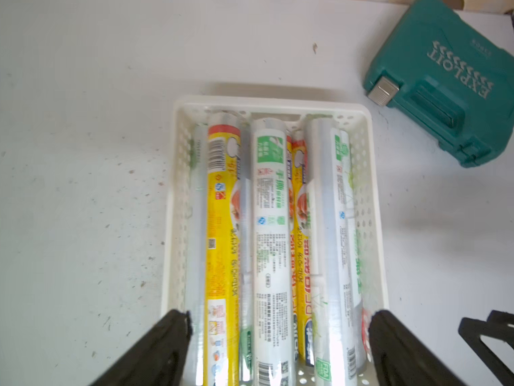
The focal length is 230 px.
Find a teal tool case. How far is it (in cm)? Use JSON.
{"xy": [439, 74], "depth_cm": 35.9}
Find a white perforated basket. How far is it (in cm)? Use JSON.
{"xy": [194, 107], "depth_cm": 28.2}
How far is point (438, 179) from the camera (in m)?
0.388
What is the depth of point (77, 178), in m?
0.320
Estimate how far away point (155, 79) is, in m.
0.358
